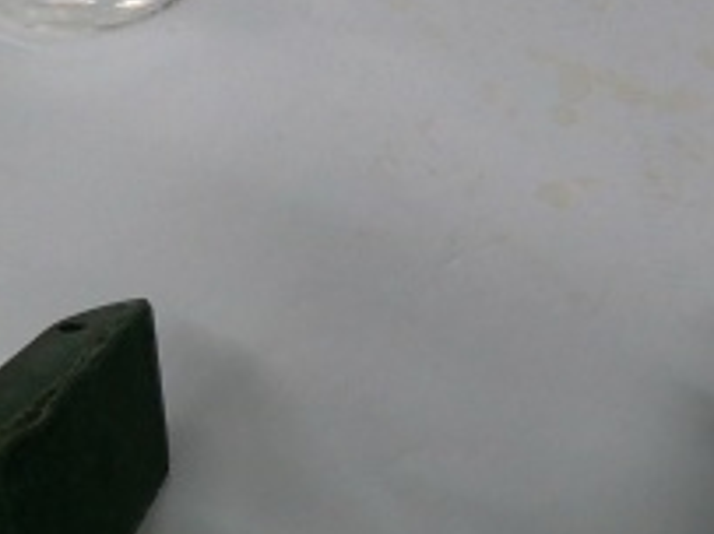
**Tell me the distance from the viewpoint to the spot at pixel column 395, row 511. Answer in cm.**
It's 9.6cm away.

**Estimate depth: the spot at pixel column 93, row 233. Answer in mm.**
Looks like 120mm.

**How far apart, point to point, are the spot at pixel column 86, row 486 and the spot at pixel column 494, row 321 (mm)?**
approx 60mm

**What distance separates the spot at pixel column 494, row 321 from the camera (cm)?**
It's about 10.9cm away.

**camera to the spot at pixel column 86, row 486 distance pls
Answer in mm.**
Approximately 71mm.

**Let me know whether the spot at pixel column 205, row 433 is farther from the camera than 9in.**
nope

